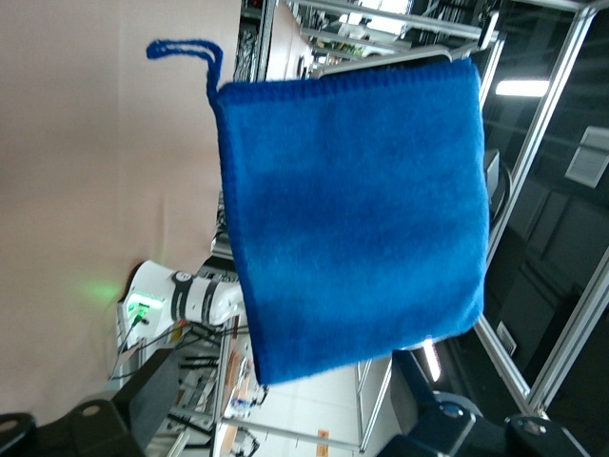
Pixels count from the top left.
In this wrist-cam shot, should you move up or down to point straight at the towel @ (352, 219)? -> up
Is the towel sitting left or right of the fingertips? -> right
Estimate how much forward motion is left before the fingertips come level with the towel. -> 0.010 metres
